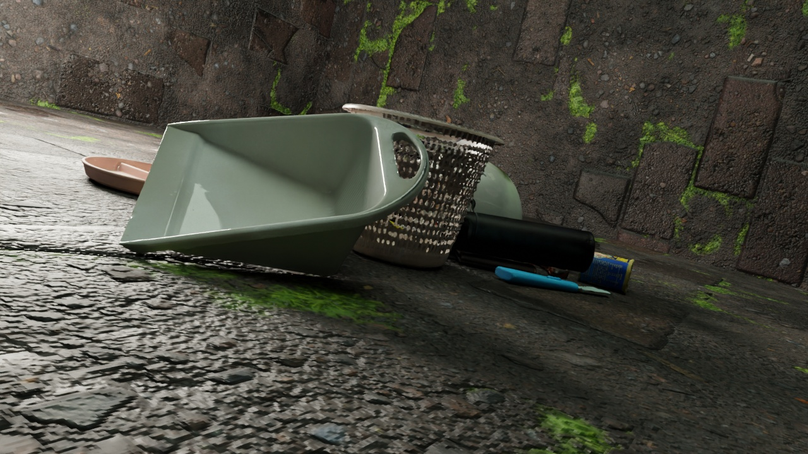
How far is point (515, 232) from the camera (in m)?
0.886
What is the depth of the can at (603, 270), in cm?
103.9
